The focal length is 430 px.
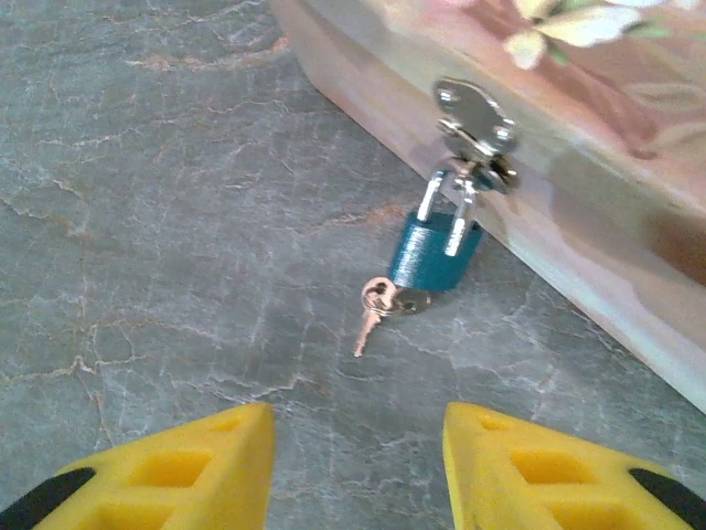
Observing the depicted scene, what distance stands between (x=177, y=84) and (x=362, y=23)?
164 mm

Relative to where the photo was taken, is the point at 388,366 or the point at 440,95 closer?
the point at 440,95

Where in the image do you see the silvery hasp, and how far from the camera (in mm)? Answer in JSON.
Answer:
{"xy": [474, 123], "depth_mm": 93}

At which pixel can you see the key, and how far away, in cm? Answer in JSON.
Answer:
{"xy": [371, 316], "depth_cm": 16.2}

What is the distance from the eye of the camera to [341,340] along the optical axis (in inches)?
6.43

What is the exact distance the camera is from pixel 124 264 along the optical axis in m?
0.201

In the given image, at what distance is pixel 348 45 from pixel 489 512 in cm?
12.2

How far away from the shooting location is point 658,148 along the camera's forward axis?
70 mm

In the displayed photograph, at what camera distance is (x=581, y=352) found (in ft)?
0.462

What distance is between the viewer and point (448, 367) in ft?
0.493

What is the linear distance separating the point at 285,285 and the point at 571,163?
0.123 metres

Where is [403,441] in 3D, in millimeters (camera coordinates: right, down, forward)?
(16, 61, 147)

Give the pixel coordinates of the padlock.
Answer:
(439, 251)

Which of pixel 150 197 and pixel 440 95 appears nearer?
pixel 440 95

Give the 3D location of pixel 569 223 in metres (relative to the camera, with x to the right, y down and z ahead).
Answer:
(0.051, -0.009, 0.102)

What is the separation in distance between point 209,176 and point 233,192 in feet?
0.058

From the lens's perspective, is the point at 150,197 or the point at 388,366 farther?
the point at 150,197

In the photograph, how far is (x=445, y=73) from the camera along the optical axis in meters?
0.089

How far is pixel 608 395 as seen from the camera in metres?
0.135

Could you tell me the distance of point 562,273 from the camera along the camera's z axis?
0.432 ft
